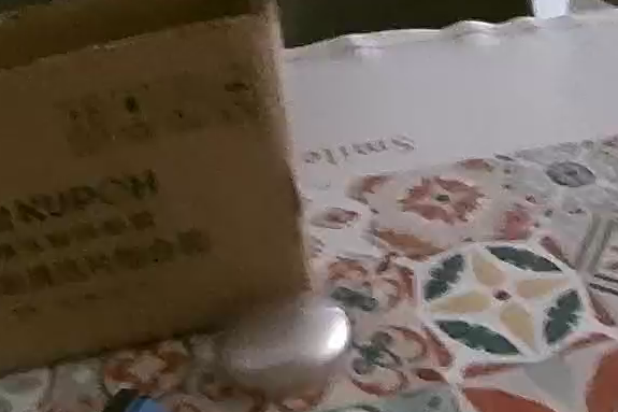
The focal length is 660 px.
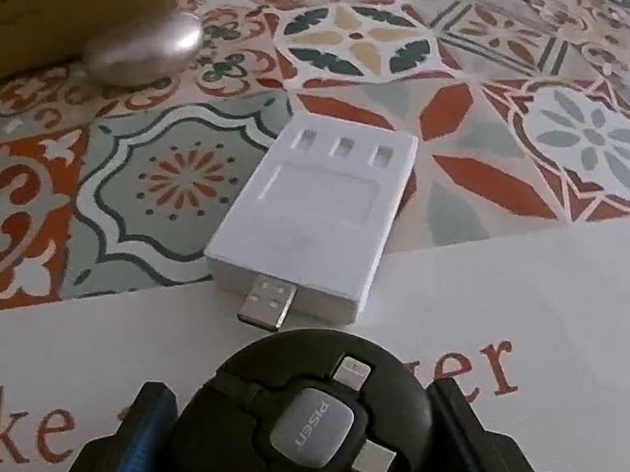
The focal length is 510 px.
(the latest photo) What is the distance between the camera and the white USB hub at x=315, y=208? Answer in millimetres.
About 155 mm
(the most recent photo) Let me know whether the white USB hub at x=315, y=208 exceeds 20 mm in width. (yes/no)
Yes
